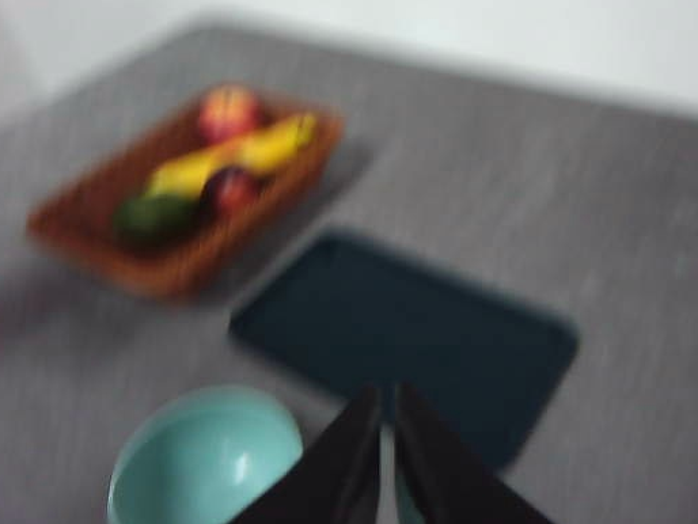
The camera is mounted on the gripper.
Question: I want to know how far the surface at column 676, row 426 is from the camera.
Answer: 440 millimetres

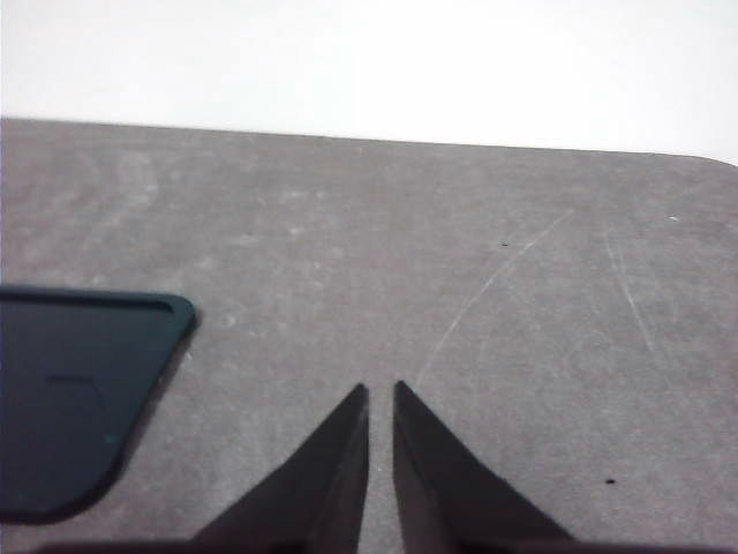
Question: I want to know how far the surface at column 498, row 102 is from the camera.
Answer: 666 millimetres

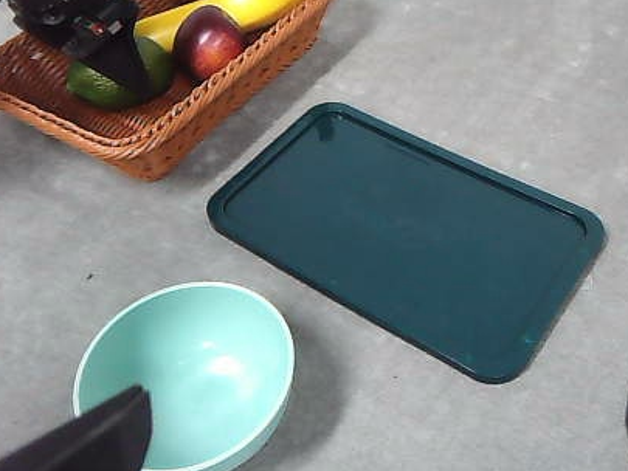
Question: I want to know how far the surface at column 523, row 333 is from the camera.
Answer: 441 millimetres

